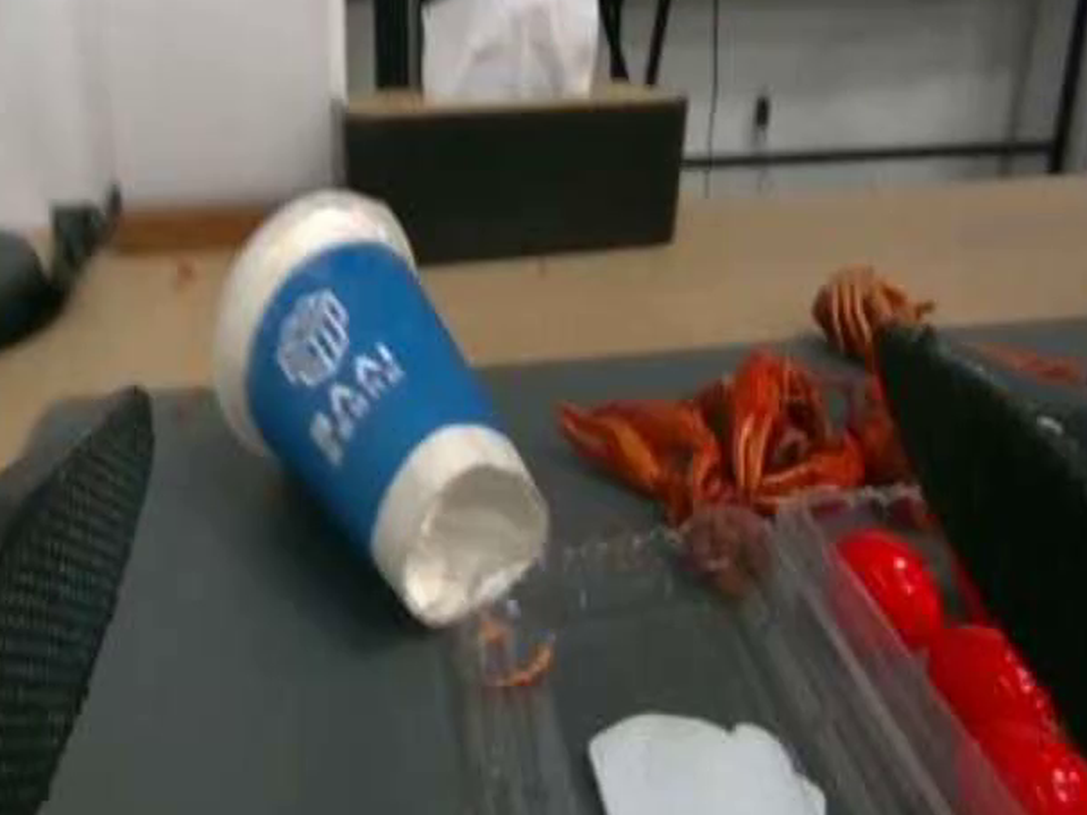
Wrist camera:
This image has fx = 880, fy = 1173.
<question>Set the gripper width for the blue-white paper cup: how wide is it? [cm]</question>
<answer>7.1</answer>
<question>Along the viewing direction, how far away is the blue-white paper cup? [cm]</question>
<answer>29.2</answer>
